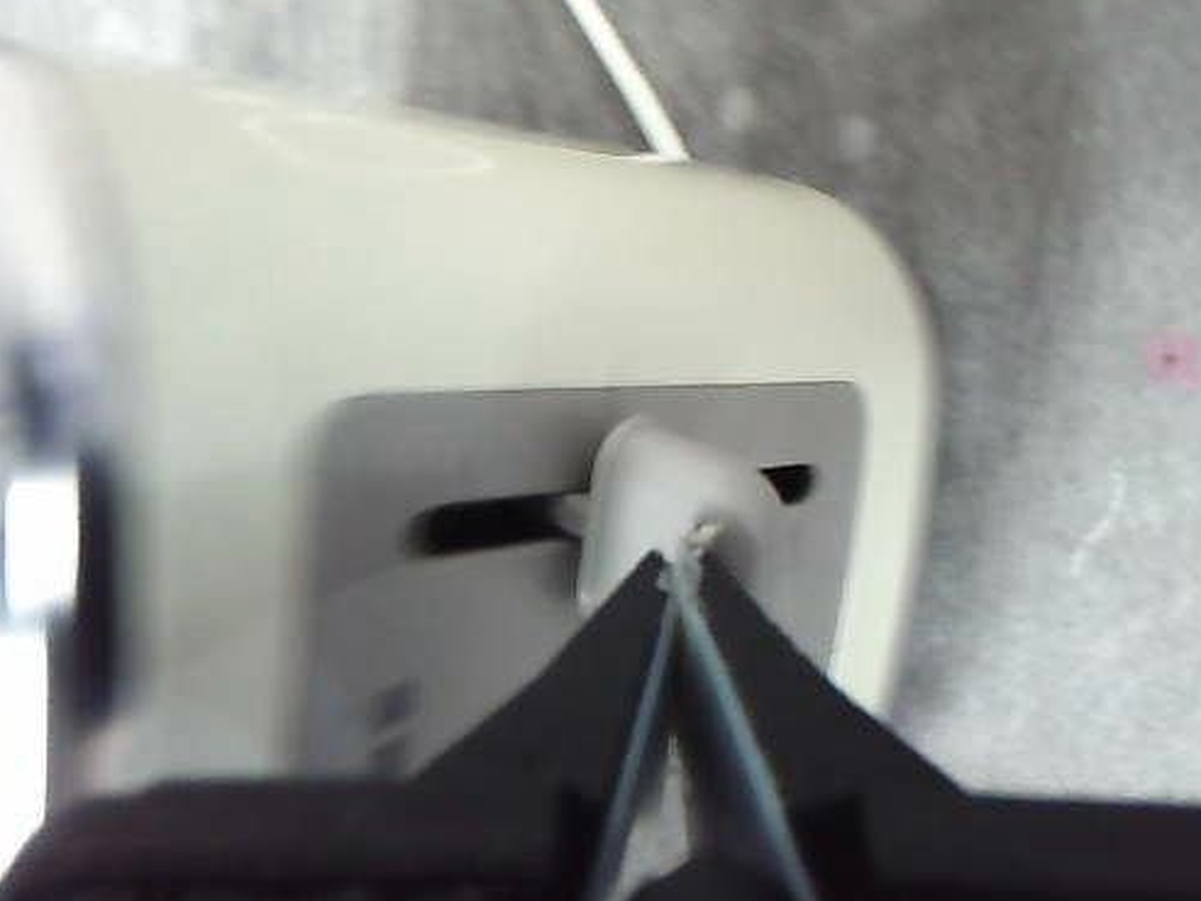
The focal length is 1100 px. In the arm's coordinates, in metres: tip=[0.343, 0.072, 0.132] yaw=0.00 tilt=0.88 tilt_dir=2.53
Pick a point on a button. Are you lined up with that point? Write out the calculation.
Button: at (665, 492)
Spot straight below the gripper: (771, 566)
Gap right in the picture ≈ -0.009 m
Gap up in the picture ≈ 0.010 m
Picture right, in the arm's axes = (cos(yaw), sin(yaw)) = (cos(0.00), sin(0.00)) = (1.000, 0.000)
Picture up, in the arm's axes = (-sin(yaw), cos(yaw)) = (0.000, 1.000)
Move = gap right · picture right + gap up · picture up = -0.009 · (1.000, 0.000) + 0.010 · (0.000, 1.000) = (-0.009, 0.010) m
New position = tip + move = (0.343, 0.072) + (-0.009, 0.010) = (0.334, 0.082) m
Length of the move = √((-0.009)² + 0.010²) = 0.013 m
Lined up (within 0.02 m)? 0.013 < 0.02, so yes
